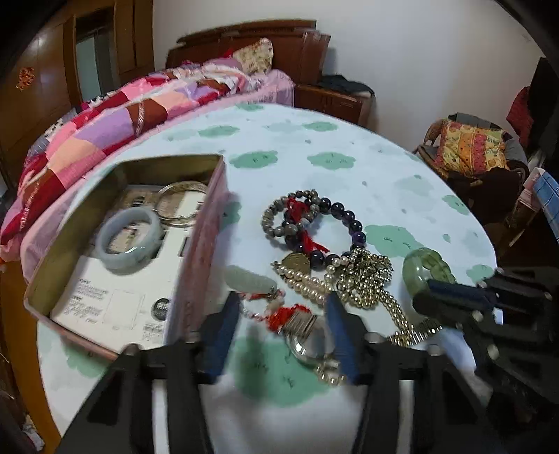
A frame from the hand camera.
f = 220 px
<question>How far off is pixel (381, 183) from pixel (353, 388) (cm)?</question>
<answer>Best guess: 24.0 centimetres.</answer>
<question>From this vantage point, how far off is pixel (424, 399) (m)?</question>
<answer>I'd estimate 0.045 metres.</answer>
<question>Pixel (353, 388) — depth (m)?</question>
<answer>I'd say 0.111 metres.</answer>
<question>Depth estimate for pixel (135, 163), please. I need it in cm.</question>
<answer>Its depth is about 20.1 centimetres.</answer>
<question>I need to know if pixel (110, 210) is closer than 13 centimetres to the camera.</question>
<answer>no</answer>
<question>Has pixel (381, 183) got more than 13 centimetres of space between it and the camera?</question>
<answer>yes</answer>
